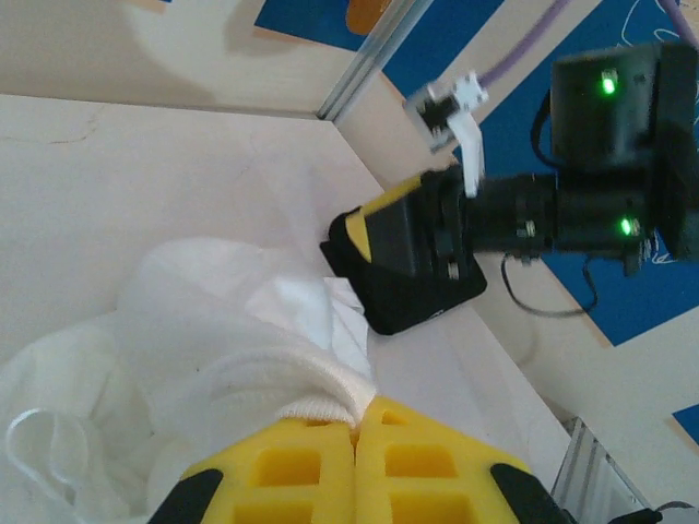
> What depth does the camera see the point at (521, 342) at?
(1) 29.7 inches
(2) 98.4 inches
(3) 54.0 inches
1
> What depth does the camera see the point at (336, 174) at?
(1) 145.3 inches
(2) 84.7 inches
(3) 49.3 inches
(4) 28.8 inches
4
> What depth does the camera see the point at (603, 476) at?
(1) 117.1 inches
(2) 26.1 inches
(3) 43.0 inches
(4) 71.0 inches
2
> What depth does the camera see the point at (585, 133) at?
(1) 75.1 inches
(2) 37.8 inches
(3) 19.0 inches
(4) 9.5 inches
4
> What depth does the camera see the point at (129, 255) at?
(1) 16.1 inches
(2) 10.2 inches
1
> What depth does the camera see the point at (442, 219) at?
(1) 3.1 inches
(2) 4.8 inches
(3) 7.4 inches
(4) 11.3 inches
4
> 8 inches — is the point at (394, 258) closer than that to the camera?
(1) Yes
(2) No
2
